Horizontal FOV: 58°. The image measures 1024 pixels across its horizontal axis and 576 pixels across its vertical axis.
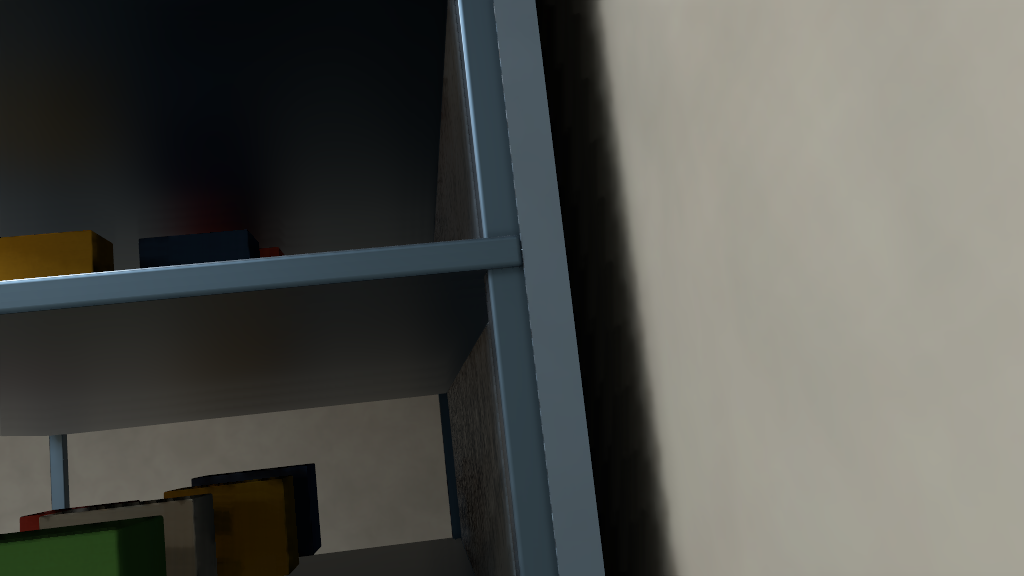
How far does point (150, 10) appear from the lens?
140.0cm

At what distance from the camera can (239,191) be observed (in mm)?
2418

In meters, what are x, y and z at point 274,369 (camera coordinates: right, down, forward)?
(-0.425, 0.146, 1.637)

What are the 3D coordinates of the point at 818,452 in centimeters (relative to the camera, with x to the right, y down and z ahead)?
(17.1, 9.2, 51.0)

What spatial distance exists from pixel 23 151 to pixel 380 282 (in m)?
1.455

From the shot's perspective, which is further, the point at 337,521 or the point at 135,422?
the point at 337,521

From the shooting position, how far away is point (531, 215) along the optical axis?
2.788 ft

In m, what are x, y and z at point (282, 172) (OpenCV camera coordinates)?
(-0.575, -0.289, 2.294)

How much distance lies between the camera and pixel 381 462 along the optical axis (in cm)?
757.3

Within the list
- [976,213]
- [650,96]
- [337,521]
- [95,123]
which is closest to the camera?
[976,213]

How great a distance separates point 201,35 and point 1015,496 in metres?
1.440

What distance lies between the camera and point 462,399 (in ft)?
7.548

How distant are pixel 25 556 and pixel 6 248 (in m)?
1.244

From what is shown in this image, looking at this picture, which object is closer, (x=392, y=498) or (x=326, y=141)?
(x=326, y=141)

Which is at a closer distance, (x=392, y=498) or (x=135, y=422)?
(x=135, y=422)

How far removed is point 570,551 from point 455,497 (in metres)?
2.699

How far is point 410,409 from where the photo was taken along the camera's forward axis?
7.663 meters

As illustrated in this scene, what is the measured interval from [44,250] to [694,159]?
196.4 cm

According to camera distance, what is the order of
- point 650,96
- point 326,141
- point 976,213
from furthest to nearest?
point 326,141 > point 650,96 > point 976,213

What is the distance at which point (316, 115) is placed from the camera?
1924mm

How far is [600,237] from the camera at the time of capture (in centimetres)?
102.2

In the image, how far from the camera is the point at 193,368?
1455 mm

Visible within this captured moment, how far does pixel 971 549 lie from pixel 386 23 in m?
1.344
